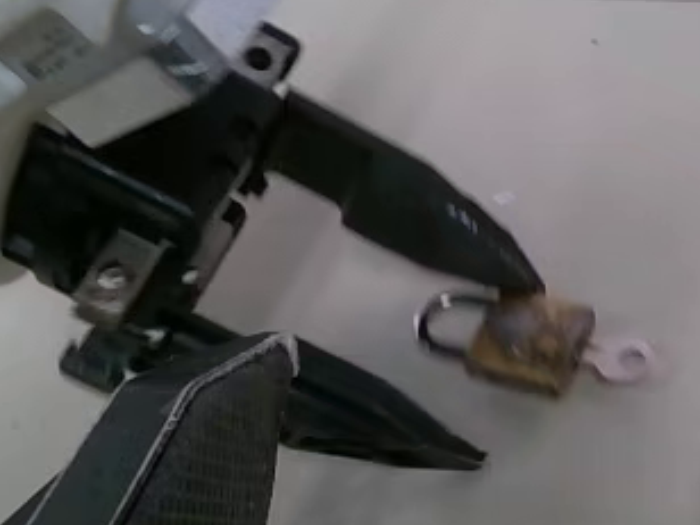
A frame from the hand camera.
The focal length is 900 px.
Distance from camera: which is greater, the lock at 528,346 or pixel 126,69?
The lock at 528,346
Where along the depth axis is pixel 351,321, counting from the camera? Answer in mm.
220 mm
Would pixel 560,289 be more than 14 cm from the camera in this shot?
Yep
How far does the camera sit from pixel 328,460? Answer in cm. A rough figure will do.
19 cm
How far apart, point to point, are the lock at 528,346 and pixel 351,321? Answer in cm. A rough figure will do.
5 cm
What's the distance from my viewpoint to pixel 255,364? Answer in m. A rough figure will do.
0.09 m
